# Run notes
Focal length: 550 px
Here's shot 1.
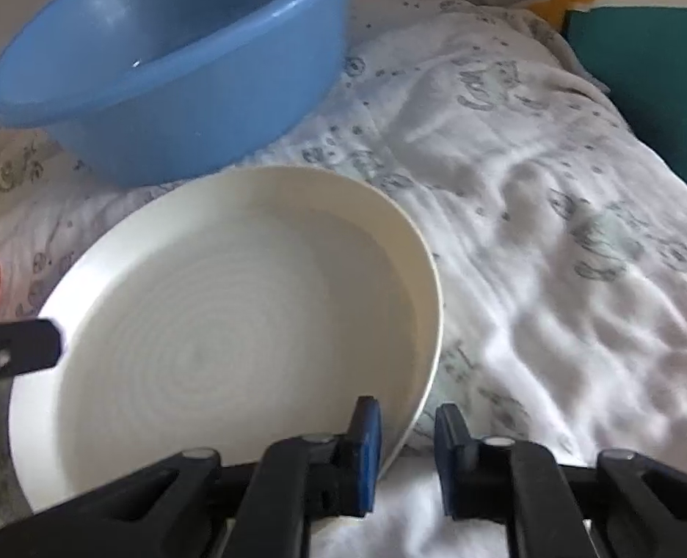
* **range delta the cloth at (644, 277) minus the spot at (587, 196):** -0.03 metres
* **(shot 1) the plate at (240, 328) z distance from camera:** 0.19 metres
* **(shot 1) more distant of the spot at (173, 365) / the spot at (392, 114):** the spot at (392, 114)
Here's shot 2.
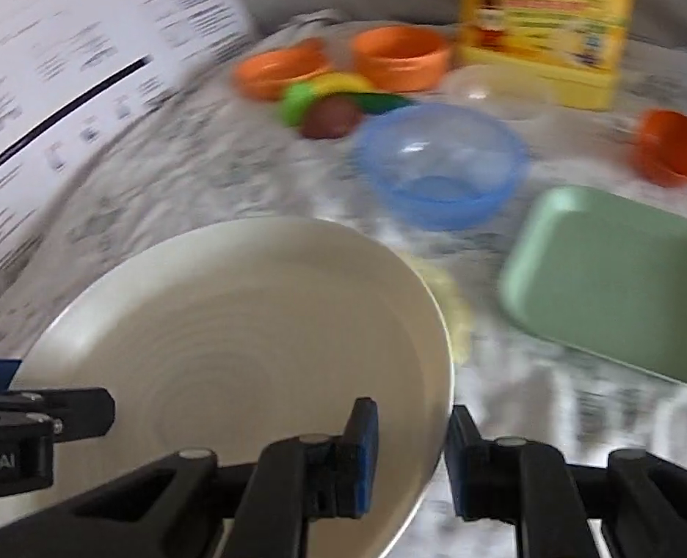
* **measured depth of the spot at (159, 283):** 0.21 metres
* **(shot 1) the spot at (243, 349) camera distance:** 0.19 metres
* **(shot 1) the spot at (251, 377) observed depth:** 0.18 metres
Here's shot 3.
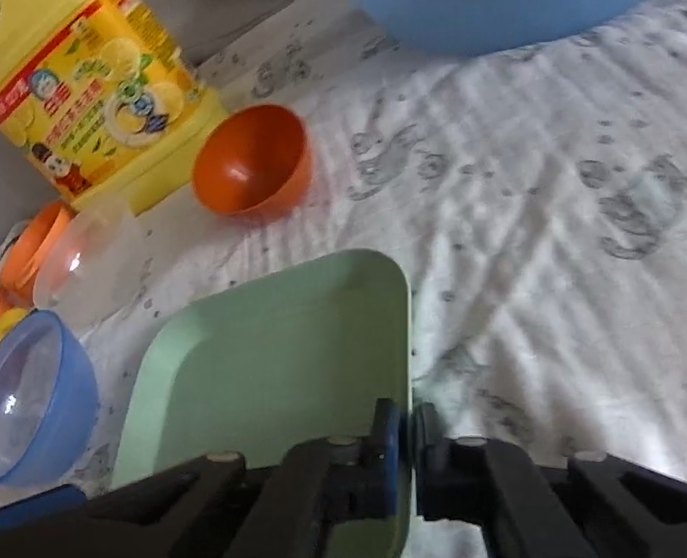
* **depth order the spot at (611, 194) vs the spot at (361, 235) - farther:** the spot at (361, 235)
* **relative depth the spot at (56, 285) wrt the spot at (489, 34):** 0.08 metres
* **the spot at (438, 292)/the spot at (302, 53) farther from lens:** the spot at (302, 53)
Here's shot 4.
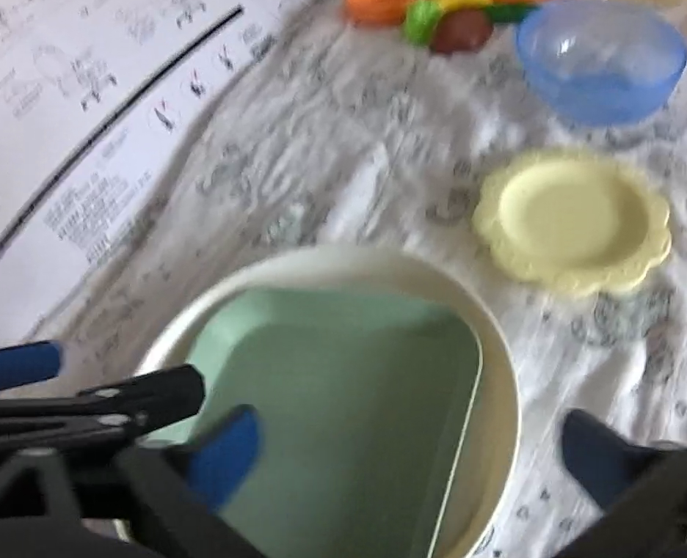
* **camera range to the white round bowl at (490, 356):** 0.20 metres
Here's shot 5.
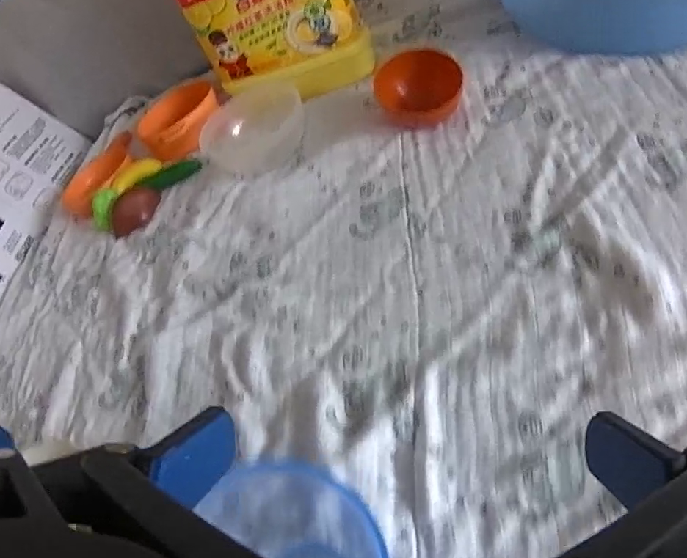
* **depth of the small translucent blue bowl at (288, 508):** 0.25 metres
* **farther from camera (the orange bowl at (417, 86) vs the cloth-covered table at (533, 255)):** the orange bowl
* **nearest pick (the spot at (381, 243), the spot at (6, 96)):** the spot at (381, 243)
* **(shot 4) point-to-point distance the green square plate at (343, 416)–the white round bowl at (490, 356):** 0.07 metres
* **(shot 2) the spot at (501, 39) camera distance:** 0.43 metres
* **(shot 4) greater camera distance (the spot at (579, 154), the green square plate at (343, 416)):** the spot at (579, 154)
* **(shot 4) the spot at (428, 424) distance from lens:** 0.20 metres
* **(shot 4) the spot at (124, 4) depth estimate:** 0.46 metres
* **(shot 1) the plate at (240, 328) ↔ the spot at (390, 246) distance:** 0.06 metres
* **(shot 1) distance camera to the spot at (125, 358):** 0.20 metres
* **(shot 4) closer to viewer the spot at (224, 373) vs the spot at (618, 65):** the spot at (224, 373)
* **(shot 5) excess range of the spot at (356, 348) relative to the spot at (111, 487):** 0.22 metres
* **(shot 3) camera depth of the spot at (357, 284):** 0.20 metres
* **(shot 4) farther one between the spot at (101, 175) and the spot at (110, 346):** the spot at (101, 175)
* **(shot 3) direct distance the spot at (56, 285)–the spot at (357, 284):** 0.25 metres
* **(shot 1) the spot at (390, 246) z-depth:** 0.19 metres
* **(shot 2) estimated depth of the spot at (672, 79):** 0.44 metres
